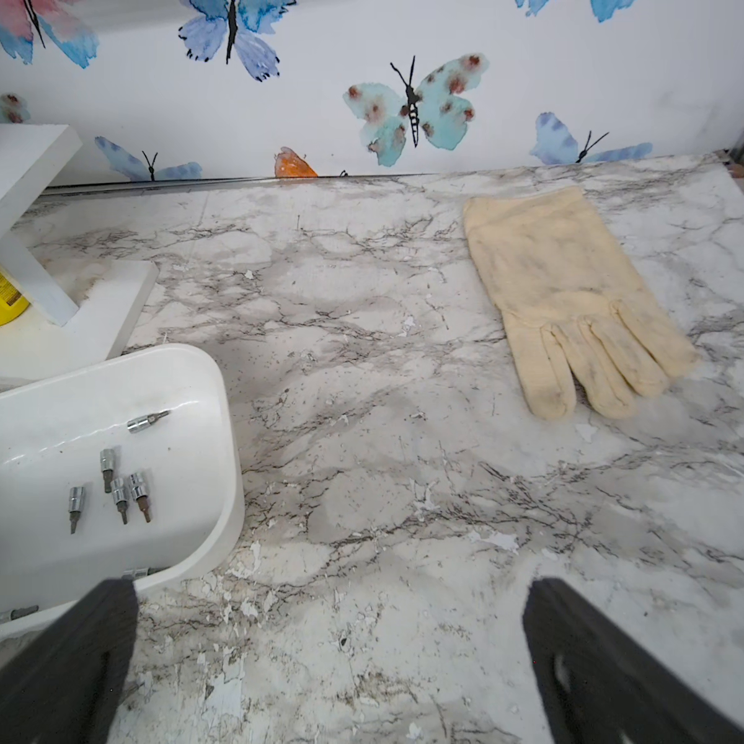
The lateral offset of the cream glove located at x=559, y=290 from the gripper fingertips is 0.21 meters right.
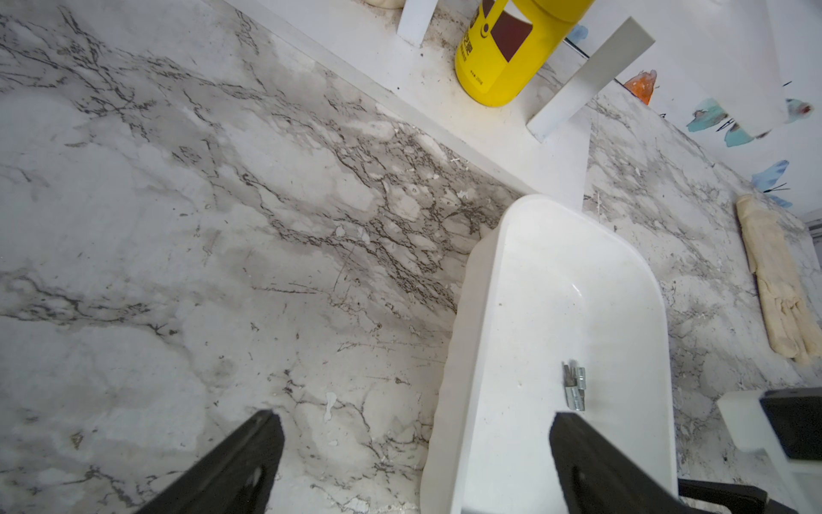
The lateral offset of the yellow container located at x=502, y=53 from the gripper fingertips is 0.07 meters right.
